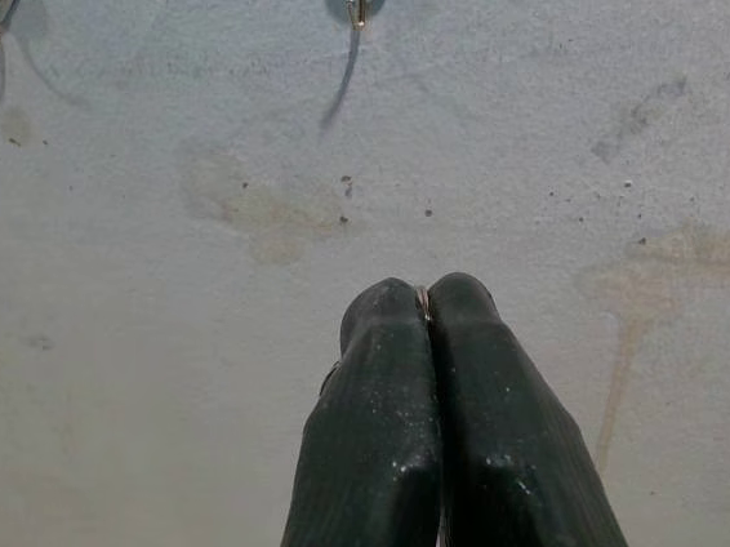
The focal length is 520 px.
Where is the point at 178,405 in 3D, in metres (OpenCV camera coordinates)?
(-0.159, 0.113, 0.447)

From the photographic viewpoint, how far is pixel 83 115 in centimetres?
35.1

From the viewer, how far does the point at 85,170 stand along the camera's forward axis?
1.210 ft

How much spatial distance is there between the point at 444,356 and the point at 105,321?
419mm

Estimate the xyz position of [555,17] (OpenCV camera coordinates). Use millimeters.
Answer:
(93, -125, 252)

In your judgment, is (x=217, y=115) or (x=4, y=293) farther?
(x=4, y=293)

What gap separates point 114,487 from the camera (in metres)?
0.524

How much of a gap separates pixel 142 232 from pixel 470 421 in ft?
1.197

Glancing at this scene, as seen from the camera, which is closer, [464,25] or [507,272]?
[464,25]

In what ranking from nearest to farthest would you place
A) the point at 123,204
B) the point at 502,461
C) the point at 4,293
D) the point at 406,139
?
the point at 502,461 < the point at 406,139 < the point at 123,204 < the point at 4,293

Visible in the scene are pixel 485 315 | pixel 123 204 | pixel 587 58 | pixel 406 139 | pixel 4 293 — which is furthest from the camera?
pixel 4 293

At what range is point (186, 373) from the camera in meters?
0.428

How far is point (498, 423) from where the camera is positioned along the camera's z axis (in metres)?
0.061

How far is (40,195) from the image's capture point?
0.389m

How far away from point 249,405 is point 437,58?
0.976ft

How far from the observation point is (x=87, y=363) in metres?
0.454

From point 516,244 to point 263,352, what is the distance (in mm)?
204

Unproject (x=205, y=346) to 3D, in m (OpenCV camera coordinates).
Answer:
(-0.124, 0.057, 0.410)

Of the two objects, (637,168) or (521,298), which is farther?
(521,298)

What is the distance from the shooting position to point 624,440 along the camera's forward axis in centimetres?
34.2

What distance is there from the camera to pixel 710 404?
314mm

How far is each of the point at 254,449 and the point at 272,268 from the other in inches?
6.89

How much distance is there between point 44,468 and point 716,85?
64.9cm
